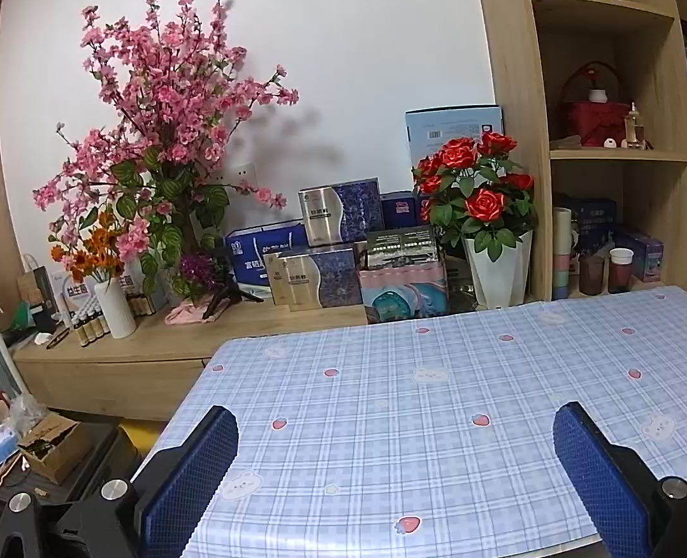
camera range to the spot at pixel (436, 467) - 46.9cm
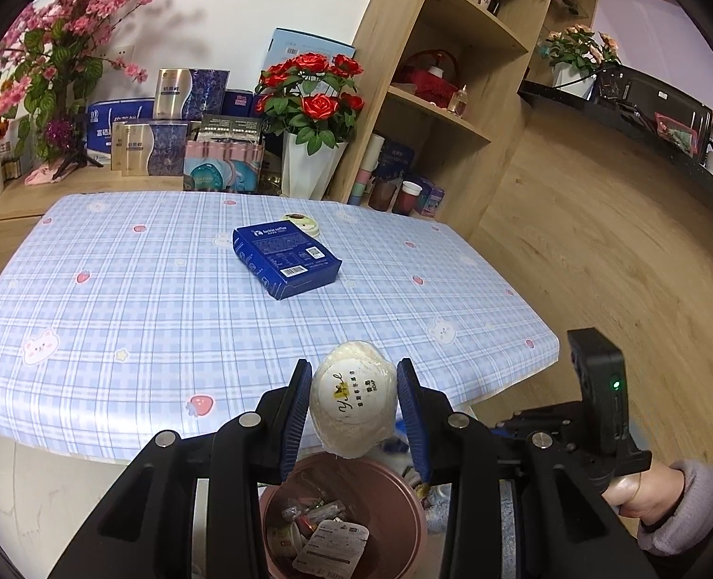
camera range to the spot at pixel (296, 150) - 66.7cm
